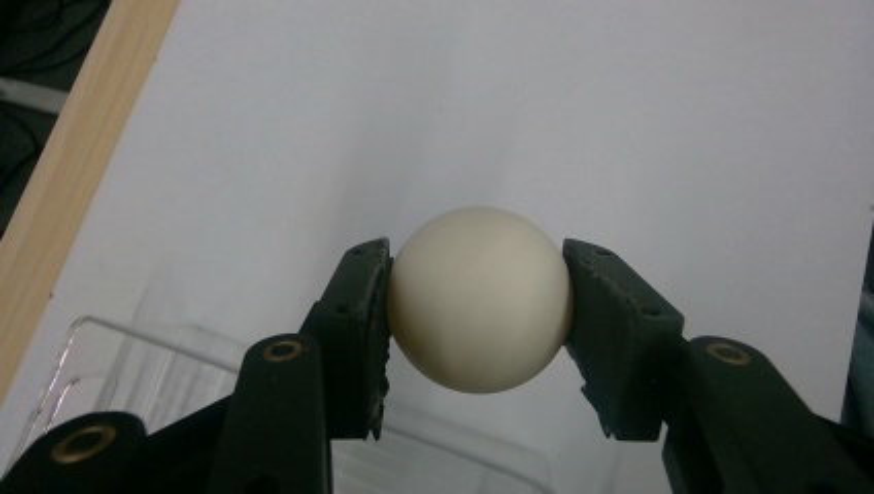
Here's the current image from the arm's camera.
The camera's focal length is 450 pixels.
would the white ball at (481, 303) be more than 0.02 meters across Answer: yes
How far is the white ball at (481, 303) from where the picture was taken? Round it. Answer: 3 inches
